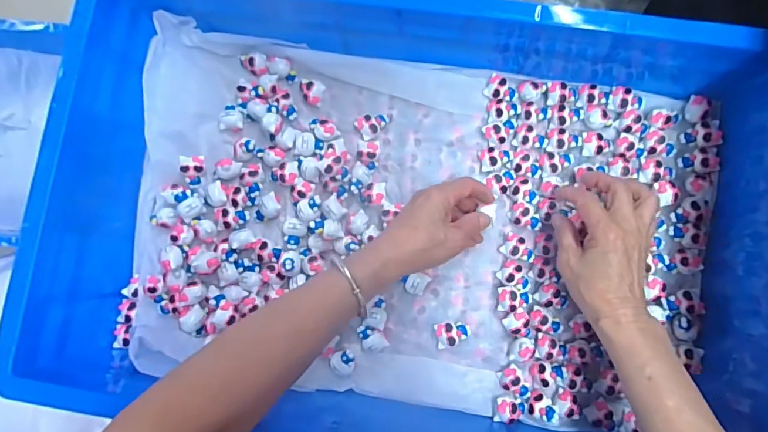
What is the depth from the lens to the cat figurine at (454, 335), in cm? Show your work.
Edge pixels: (433, 333), (470, 333)
True size across the line of sight ≈ 3.8 cm
Size in the image = 470 − 433 = 37 px
Focal length ≈ 410 px
Depth = focal length × true size ÷ size in the image = 410 × 3.8 ÷ 37 = 42.1 cm
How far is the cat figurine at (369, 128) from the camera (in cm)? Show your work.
Edge pixels: (353, 124), (387, 124)
True size across the line of sight ≈ 3.8 cm
Size in the image = 387 − 353 = 34 px
Depth = focal length × true size ÷ size in the image = 410 × 3.8 ÷ 34 = 45.8 cm
